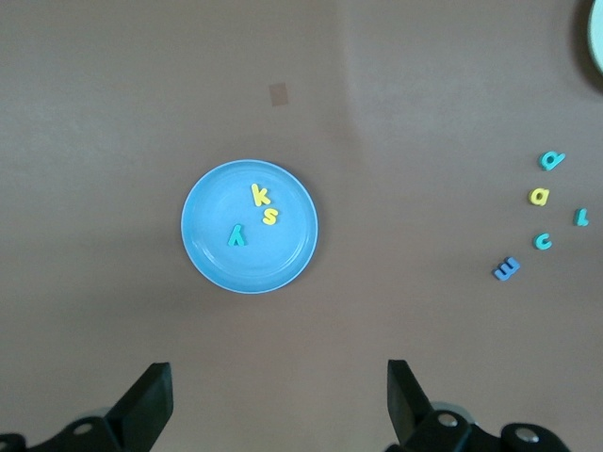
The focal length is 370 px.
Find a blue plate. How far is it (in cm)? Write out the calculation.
Pixel: (248, 254)
Edge pixels: (181, 226), (317, 226)
Size in pixels = 317 - 181 = 136 px
Actual size ~ 19.7 cm
Distance = focal length * actual size / size in pixels = 370 * 19.7 / 136 = 53.6 cm
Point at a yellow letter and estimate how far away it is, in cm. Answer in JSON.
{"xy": [270, 214], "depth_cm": 54.2}
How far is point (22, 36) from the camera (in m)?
0.497
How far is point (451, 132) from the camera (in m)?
0.535
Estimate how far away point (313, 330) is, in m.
0.589
